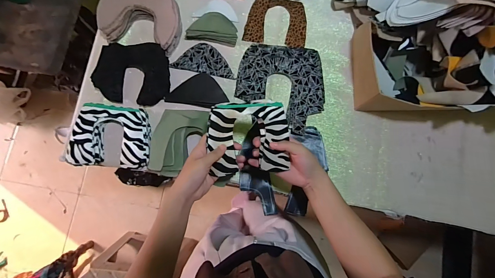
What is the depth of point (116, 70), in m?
0.569
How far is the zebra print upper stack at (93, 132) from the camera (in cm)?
55.5
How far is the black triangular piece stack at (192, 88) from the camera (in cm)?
59.5
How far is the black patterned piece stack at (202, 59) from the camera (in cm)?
60.5
